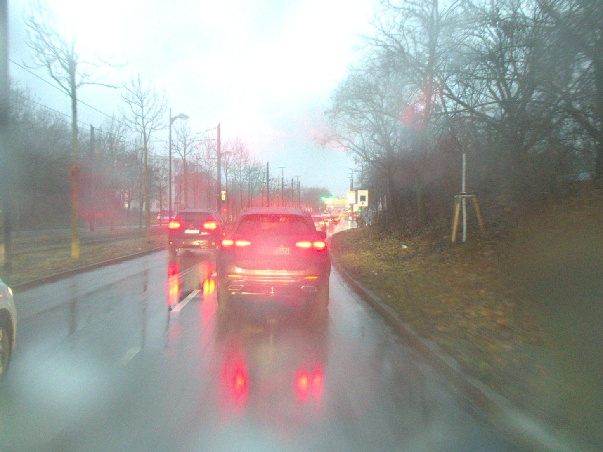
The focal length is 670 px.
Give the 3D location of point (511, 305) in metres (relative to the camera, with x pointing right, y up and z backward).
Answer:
(2.77, -1.00, -8.87)

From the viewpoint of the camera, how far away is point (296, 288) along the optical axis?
9.99 m

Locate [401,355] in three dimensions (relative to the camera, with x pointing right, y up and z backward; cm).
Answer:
(115, -142, -768)

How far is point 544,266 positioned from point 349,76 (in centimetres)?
1879

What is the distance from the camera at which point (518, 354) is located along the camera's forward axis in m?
6.36

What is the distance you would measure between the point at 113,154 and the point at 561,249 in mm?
53920

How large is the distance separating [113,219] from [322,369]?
5275cm

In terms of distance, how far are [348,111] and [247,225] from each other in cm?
2090

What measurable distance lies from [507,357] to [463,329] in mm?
1505

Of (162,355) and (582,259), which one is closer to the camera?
(162,355)

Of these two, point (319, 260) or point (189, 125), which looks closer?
point (319, 260)

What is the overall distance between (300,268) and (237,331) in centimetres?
129

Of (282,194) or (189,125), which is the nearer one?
(282,194)

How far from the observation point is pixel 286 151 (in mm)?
9869

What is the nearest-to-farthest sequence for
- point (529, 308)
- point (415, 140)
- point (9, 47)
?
point (529, 308), point (9, 47), point (415, 140)

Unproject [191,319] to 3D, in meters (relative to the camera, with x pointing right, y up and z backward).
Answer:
(-1.61, -1.31, -9.72)

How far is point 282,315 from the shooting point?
32.5ft

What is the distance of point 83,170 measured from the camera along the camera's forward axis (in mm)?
19409

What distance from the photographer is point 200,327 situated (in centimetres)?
974

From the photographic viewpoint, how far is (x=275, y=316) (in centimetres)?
988

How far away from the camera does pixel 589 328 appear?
6.96 m

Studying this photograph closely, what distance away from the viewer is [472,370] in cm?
624

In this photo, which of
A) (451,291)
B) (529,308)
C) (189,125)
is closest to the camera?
(529,308)
